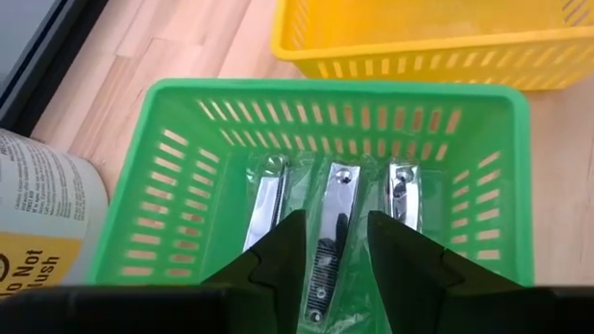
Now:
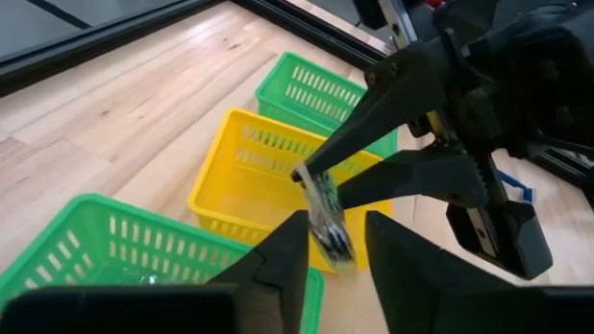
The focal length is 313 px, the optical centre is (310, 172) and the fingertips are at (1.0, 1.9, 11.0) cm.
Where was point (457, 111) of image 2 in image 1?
out of view
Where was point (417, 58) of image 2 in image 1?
out of view
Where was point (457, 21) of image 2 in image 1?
out of view
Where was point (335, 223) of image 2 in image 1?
out of view
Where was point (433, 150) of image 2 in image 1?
out of view
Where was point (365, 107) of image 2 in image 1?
out of view
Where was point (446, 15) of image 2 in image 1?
out of view
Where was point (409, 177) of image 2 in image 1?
out of view
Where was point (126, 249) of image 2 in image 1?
[237, 132]
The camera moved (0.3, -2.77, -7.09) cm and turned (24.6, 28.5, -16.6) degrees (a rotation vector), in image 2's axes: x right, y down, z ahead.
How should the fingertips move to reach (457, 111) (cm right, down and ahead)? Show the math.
In image 1: out of view, so can't triangulate
Estimated depth ≈ 15.0 cm
Right of the camera = (x - centre x) · depth / focal length = (457 - 310) · 15.0 / 313 = 7.0 cm
Down from the camera = (y - centre y) · depth / focal length = (111 - 172) · 15.0 / 313 = -2.9 cm
Offset = (right, down, depth) - fingertips = (7.0, -2.9, 15.0) - (1.0, 1.9, 11.0) = (6.0, -4.8, 4.0) cm
Between the fingers? no
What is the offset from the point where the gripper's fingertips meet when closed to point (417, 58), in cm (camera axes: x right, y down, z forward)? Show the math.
In image 1: out of view, so can't triangulate
Estimated depth ≈ 13.2 cm
Right of the camera = (x - centre x) · depth / focal length = (417 - 310) · 13.2 / 313 = 4.5 cm
Down from the camera = (y - centre y) · depth / focal length = (58 - 172) · 13.2 / 313 = -4.8 cm
Offset = (right, down, depth) - fingertips = (4.5, -4.8, 13.2) - (1.0, 1.9, 11.0) = (3.5, -6.7, 2.2) cm
Between the fingers? no
